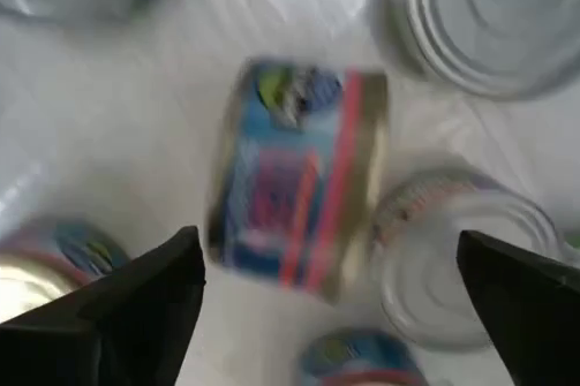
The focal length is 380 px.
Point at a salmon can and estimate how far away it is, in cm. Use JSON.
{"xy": [294, 194], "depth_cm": 10.3}
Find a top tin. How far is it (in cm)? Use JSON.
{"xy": [505, 30], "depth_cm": 13.6}
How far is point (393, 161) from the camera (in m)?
0.186
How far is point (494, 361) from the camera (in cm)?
22.6
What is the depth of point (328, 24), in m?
0.165
